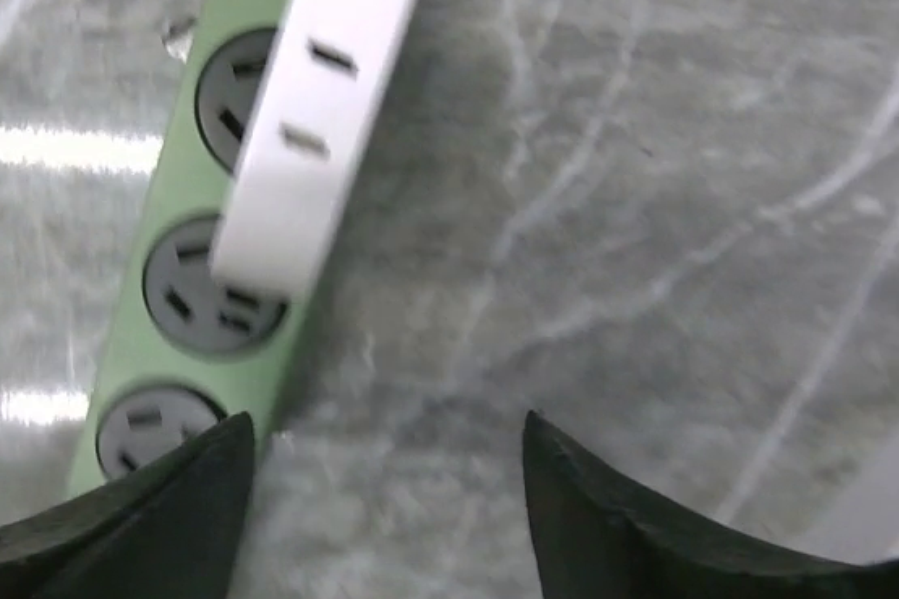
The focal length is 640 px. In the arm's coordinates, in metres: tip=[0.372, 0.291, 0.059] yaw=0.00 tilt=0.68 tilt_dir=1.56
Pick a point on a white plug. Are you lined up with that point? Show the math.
White plug: pixel (347, 20)
Spot straight below the gripper: (390, 383)
Error right in the picture ≈ -0.003 m
Error up in the picture ≈ 0.077 m
Picture right, in the arm's axes = (cos(yaw), sin(yaw)) = (cos(0.00), sin(0.00)) = (1.000, 0.000)
Picture up, in the arm's axes = (-sin(yaw), cos(yaw)) = (0.000, 1.000)
Move = error right × picture right + error up × picture up = -0.003 × (1.000, 0.000) + 0.077 × (0.000, 1.000) = (-0.003, 0.077) m
Target = tip + move = (0.372, 0.291) + (-0.003, 0.077) = (0.369, 0.368) m
Distance to move = √((-0.003)² + 0.077²) = 0.077 m
Lined up (within 0.02 m)? 0.077 ≥ 0.02, so no
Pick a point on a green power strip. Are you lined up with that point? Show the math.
Green power strip: pixel (144, 365)
Spot straight below the gripper: (390, 383)
Error right in the picture ≈ -0.061 m
Error up in the picture ≈ 0.013 m
Picture right, in the arm's axes = (cos(yaw), sin(yaw)) = (cos(0.00), sin(0.00)) = (1.000, 0.000)
Picture up, in the arm's axes = (-sin(yaw), cos(yaw)) = (0.000, 1.000)
Move = error right × picture right + error up × picture up = -0.061 × (1.000, 0.000) + 0.013 × (0.000, 1.000) = (-0.061, 0.013) m
Target = tip + move = (0.372, 0.291) + (-0.061, 0.013) = (0.311, 0.304) m
Distance to move = √((-0.061)² + 0.013²) = 0.062 m
Lined up (within 0.02 m)? 0.062 ≥ 0.02, so no
